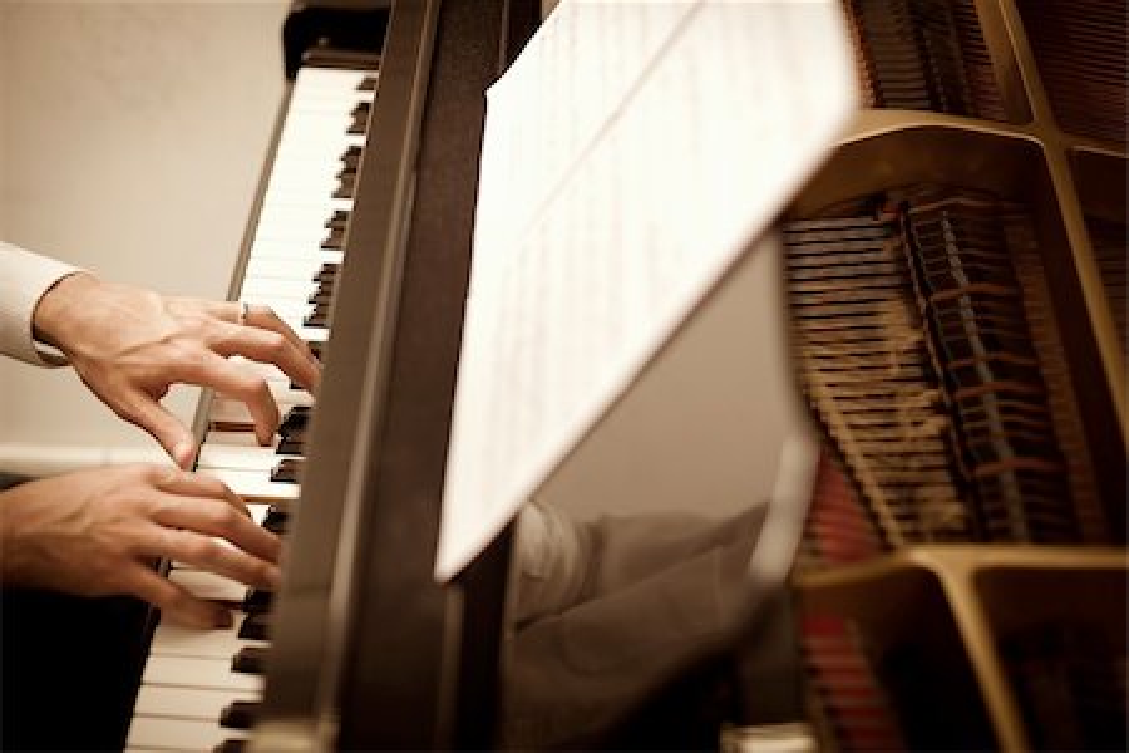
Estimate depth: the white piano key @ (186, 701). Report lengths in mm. 1581
